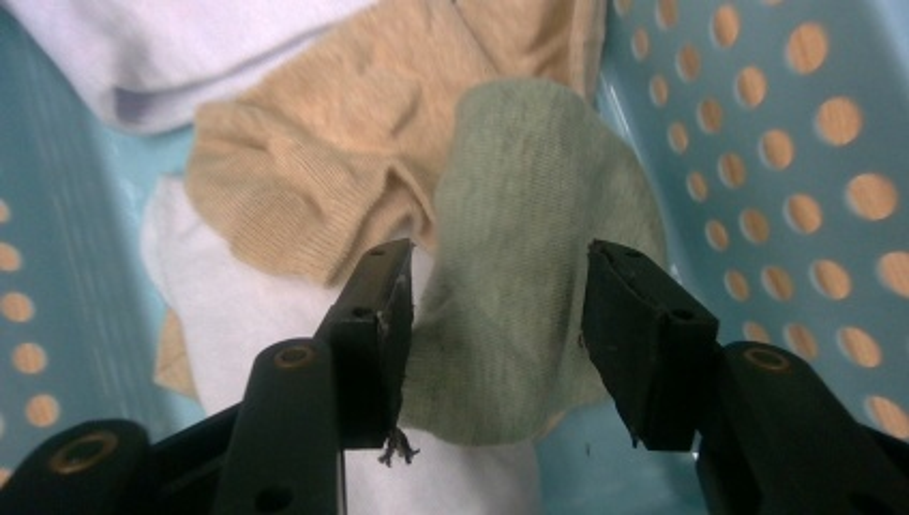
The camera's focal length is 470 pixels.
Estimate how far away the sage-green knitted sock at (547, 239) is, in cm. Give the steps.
Physical span ≈ 7.7 cm
Edges: (515, 439), (571, 91)
Span in the image = √((571 - 515)² + (439 - 91)²) = 352 px
Distance from the camera = focal length × physical span / span in the image = 470 × 7.7 / 352 = 10.3 cm
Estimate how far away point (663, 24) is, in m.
0.123
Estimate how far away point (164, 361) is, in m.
0.142
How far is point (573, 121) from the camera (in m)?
0.103
